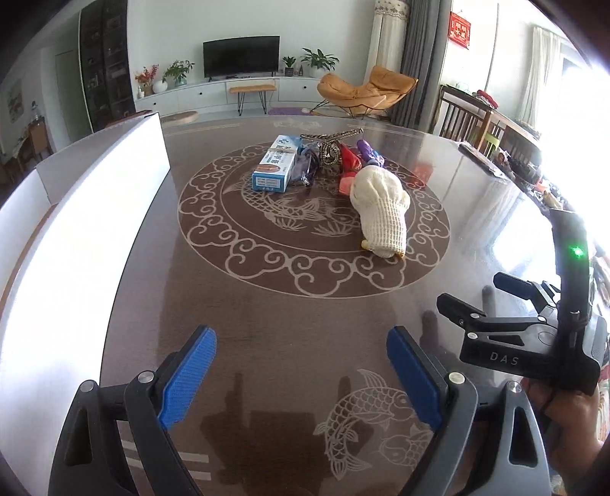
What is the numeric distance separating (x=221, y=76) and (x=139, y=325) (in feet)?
10.01

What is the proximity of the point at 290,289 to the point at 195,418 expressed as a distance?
12.8 cm

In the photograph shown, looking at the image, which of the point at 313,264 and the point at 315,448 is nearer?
the point at 315,448

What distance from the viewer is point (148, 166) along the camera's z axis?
0.25 meters

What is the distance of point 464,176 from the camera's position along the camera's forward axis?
0.41m

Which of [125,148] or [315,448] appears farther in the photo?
[125,148]

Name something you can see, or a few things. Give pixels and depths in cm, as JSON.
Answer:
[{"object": "blue box", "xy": [275, 168], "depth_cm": 27.9}, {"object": "cream knitted glove", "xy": [381, 212], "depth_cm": 21.9}]

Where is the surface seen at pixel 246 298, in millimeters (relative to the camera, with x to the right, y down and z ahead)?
(-42, 28, 187)

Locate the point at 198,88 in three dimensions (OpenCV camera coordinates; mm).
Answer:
(-1154, -2041, 1955)

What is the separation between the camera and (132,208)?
218 millimetres

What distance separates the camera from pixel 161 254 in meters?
0.21

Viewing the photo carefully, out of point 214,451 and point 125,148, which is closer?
point 214,451

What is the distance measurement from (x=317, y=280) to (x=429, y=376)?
0.14 m

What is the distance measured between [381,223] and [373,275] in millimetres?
52

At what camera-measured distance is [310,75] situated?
83.89 inches

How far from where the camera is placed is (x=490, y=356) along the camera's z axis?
110mm

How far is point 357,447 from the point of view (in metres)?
0.12

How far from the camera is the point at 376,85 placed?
176.3 centimetres
